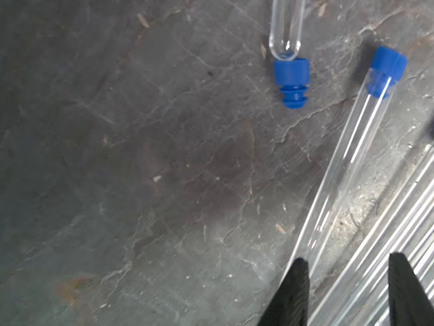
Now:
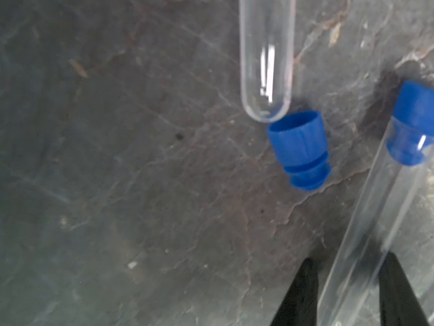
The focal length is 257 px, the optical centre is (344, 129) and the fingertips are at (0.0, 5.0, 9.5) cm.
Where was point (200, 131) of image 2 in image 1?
[226, 70]
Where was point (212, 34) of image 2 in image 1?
[243, 4]
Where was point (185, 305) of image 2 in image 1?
[196, 215]
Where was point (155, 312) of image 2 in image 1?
[169, 222]
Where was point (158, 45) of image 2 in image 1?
[204, 8]
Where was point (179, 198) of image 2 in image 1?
[204, 120]
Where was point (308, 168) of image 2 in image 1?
[303, 91]
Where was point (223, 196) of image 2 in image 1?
[238, 119]
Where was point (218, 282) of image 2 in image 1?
[226, 193]
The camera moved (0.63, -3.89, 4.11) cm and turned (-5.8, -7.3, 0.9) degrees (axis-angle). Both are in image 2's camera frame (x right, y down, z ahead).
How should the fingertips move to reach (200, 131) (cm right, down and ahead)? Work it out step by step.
Same point in image 1: (226, 70)
Lens distortion: small
Without the rotation = (226, 70) rotated by (5.8, 7.3, -0.9) degrees = (260, 47)
Parallax in y = 47 − 131 = -84 px
Pixels from centre = 47 − 129 = -82 px
Depth = (focal length × move down − pixels from centre × move ahead) ÷ parallax = (257 × (-3.89) − (-82) × 4.11) ÷ (-84) = (-999.73 − (-337.02)) ÷ (-84) = -662.71 ÷ (-84) = 7.9 cm
Right of the camera = (x − centre x) × depth ÷ focal length = (200 − 344) × 7.9 ÷ 257 = -4.4 cm
Down from the camera = (y − centre y) × depth ÷ focal length = (131 − 129) × 7.9 ÷ 257 = 0.1 cm
From the fingertips = (right, down, depth) − fingertips = (-4.4, 0.1, 7.9) − (0.0, 5.0, 9.5) = (-4.4, -4.9, -1.6) cm
Between the fingers? no
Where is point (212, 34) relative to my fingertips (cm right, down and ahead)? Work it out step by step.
Same point in image 1: (243, 4)
Lens distortion: small
Without the rotation = (243, 4) rotated by (5.8, 7.3, -0.9) degrees = (273, -22)
Parallax in x = 273 − 212 = 61 px
Pixels from centre = 273 − 344 = -71 px
Depth = (focal length × move right − pixels from centre × move ahead) ÷ parallax = (257 × 0.63 − (-71) × 4.11) ÷ 61 = (161.91 − (-291.81)) ÷ 61 = 453.72 ÷ 61 = 7.4 cm
Right of the camera ≈ -3.8 cm
Down from the camera ≈ -2.6 cm
From the fingertips = (right, down, depth) − fingertips = (-3.8, -2.6, 7.4) − (0.0, 5.0, 9.5) = (-3.8, -7.6, -2.1) cm
Between the fingers? no
